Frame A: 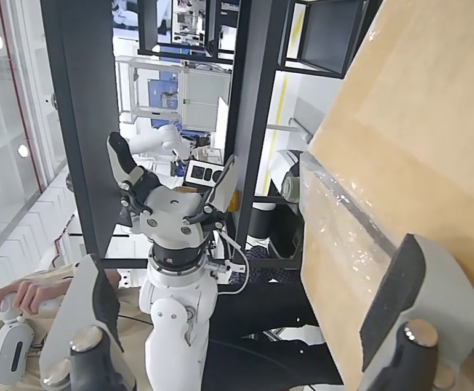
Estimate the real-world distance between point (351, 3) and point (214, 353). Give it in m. around 1.552m
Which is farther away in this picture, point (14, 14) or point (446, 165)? point (14, 14)
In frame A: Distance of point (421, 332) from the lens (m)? around 0.064m
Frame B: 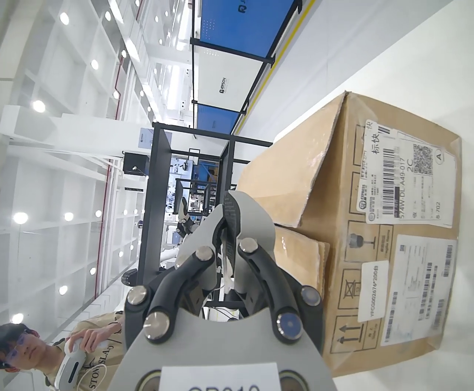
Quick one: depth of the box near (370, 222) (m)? around 0.146m
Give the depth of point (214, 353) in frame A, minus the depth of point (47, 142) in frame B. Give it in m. -2.888m
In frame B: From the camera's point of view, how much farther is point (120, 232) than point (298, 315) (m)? around 5.561m
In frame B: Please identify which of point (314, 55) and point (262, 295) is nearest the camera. point (262, 295)
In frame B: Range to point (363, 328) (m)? around 0.147m
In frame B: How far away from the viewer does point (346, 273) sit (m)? around 0.143m
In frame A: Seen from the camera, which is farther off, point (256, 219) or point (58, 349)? point (256, 219)
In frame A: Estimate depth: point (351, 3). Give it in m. around 1.379m
